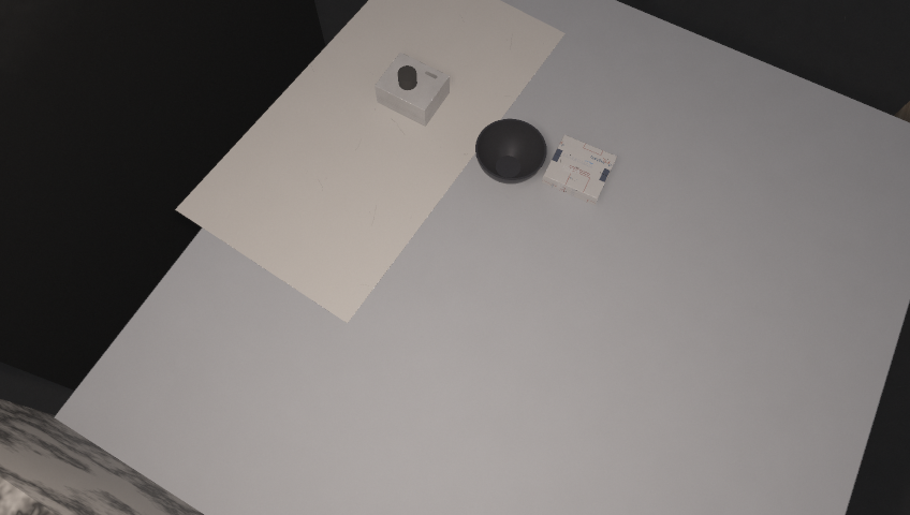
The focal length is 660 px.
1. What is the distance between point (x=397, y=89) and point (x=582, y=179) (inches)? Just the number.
12
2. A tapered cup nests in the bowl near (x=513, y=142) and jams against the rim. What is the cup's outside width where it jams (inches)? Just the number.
4
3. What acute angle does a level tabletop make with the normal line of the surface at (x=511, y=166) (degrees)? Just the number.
90
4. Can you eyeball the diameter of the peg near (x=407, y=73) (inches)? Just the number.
1
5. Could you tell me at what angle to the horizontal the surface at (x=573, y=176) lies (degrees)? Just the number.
0
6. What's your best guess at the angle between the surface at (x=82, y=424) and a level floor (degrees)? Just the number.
0
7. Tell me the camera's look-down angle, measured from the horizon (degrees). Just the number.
67
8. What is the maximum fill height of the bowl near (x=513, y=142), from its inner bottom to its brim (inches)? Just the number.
2
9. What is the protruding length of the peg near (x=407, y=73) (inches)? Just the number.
1
